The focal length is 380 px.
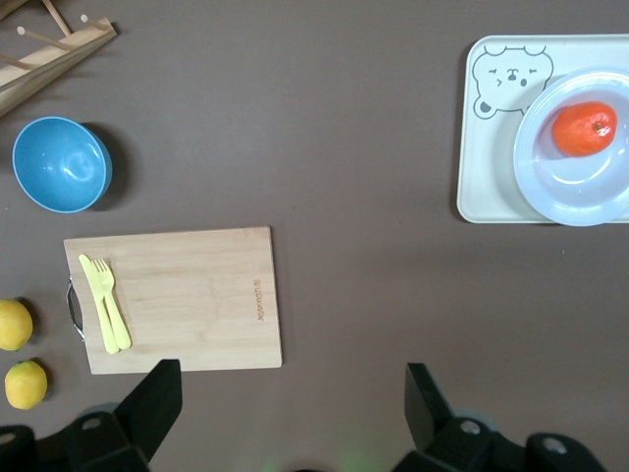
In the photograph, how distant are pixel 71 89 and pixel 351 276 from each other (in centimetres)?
51.3

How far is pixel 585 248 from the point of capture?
23.56 inches

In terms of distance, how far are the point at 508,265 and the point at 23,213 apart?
78.2 centimetres

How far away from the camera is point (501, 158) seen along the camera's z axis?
0.57 m

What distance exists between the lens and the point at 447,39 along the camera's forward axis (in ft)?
1.77

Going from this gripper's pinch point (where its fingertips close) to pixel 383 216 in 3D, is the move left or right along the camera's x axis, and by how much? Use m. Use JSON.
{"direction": "right", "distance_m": 0.114}

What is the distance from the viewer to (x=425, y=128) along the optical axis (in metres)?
0.57

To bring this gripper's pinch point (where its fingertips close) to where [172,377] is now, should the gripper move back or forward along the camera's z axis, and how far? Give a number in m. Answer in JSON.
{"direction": "back", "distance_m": 0.022}

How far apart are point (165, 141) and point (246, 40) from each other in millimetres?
190

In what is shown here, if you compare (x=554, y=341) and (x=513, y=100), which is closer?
(x=513, y=100)

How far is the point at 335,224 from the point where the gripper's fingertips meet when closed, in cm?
44.5

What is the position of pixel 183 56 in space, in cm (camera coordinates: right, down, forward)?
(-19.6, -26.8, 55.2)

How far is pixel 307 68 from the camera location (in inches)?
21.73

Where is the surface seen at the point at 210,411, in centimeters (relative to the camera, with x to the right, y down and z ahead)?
(-18.9, 30.3, 67.1)

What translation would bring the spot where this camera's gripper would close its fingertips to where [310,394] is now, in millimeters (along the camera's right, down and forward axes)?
(-3, 207, 497)

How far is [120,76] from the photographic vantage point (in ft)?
1.84

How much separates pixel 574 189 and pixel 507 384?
13.41 inches

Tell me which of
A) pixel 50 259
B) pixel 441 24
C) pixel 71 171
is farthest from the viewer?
pixel 50 259

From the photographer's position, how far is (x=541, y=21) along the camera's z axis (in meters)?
0.53

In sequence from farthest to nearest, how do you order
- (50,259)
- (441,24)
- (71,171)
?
(50,259) → (71,171) → (441,24)

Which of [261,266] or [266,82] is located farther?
[261,266]

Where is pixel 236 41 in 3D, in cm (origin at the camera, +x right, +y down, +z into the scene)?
(-11.7, -28.6, 54.6)

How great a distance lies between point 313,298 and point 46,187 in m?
0.44

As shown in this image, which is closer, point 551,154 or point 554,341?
point 551,154

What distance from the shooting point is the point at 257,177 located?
0.59 m

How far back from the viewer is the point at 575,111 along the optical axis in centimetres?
52.1

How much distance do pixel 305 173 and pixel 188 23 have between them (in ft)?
0.89
